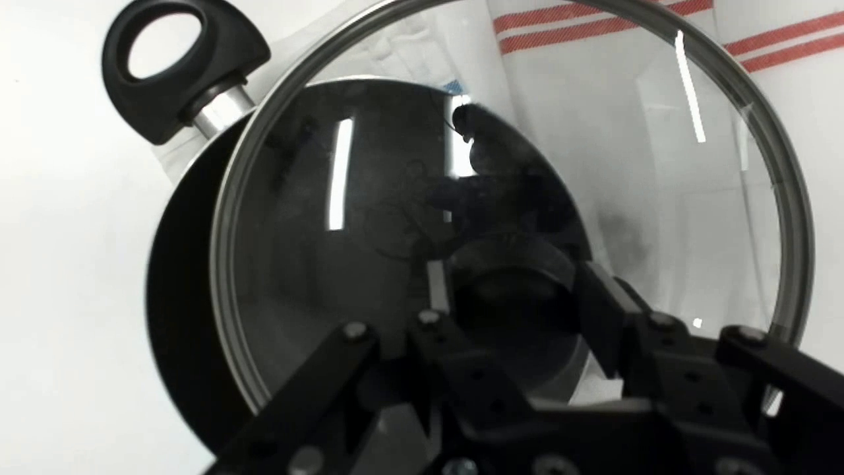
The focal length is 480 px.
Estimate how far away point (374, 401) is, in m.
0.115
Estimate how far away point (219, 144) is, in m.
0.251
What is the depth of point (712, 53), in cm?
18.8
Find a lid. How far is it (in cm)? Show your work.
Position in the image: (488, 146)
Edges: (217, 207), (805, 191)
Span in pixels = √((805 − 217)² + (207 − 191)²) = 588 px
Physical span ≈ 24.1 cm
Depth = focal length × physical span / span in pixels = 480 × 24.1 / 588 = 19.7 cm
